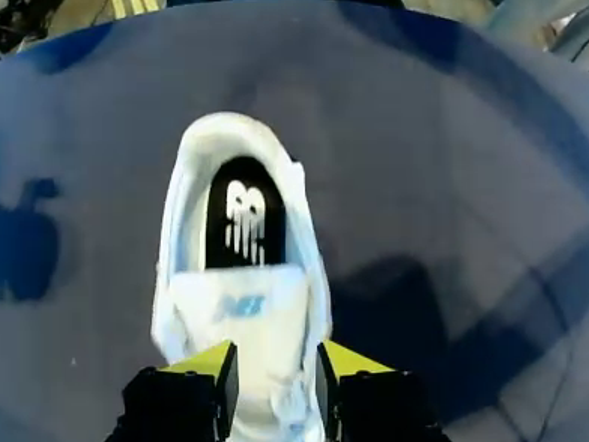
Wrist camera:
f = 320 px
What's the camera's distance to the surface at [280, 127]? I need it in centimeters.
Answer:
27.5 cm
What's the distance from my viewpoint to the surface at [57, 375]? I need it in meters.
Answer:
0.235 m
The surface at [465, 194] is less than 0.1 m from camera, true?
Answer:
nope
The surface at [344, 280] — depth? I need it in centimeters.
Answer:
25.7 cm
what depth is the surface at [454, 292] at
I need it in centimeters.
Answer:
25.7 cm
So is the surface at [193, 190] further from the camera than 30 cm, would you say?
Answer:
nope
